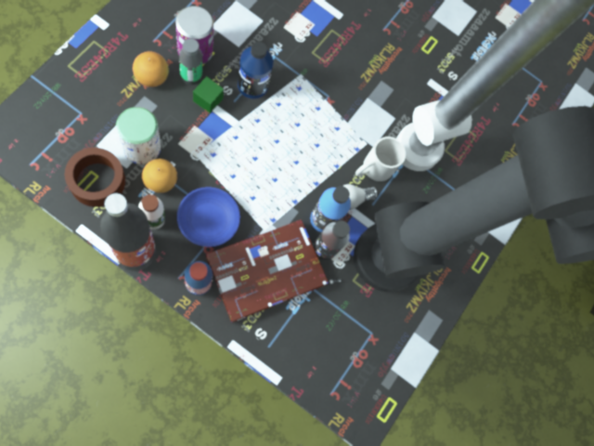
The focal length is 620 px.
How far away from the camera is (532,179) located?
78.7cm

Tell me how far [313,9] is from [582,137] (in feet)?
2.655

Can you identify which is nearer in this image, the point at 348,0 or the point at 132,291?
the point at 348,0

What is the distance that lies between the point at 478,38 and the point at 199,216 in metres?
0.780

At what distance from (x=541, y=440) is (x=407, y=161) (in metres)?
1.241

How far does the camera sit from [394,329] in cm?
122.6

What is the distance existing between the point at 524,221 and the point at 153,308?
1330 millimetres

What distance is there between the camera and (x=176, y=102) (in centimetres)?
128.9

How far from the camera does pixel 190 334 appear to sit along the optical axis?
6.375 ft

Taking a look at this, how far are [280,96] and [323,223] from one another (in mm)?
311

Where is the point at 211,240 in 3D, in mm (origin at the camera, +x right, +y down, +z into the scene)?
(-167, 34, 1210)

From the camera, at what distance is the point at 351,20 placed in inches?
55.45

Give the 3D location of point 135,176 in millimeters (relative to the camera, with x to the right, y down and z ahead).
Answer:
(-319, -93, 1232)

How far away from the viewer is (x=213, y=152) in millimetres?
1270

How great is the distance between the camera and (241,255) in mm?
1194

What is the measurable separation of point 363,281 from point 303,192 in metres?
0.218

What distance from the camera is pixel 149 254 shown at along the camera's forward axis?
1128 mm

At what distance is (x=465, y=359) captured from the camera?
2054 mm

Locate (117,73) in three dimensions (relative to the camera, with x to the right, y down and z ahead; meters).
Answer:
(-0.372, -0.308, 1.286)
